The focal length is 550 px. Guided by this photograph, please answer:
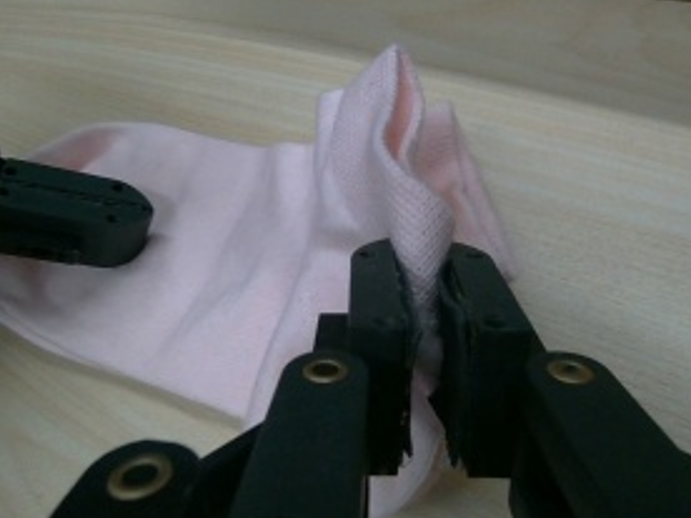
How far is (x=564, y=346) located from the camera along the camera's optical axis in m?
0.122

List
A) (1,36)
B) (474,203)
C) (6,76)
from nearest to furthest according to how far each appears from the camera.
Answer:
(474,203), (6,76), (1,36)

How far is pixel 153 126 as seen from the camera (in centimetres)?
19.9

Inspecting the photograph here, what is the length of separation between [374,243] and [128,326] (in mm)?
99

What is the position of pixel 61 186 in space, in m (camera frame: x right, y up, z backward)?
(-0.086, 0.022, -0.167)

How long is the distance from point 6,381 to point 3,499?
0.037m

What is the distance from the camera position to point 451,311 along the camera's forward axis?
0.278 feet

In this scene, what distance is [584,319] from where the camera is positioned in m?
0.123

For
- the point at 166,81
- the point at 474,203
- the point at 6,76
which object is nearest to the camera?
the point at 474,203

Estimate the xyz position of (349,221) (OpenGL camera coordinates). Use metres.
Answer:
(0.001, 0.008, -0.112)

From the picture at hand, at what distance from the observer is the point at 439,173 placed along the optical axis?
0.432 feet

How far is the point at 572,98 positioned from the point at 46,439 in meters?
0.182

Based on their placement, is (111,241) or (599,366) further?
(111,241)

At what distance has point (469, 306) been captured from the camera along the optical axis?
0.262 ft

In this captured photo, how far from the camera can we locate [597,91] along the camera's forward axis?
0.148 metres

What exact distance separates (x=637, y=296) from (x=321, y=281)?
0.236 feet

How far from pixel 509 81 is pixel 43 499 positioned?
0.180 meters

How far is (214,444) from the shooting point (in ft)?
0.445

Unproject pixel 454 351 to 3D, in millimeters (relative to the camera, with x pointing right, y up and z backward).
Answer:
(17, -14, -82)

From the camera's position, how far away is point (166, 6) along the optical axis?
244 mm

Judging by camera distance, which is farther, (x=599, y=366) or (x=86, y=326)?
(x=86, y=326)

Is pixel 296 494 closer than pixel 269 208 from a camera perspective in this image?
Yes

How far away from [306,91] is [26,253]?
102mm
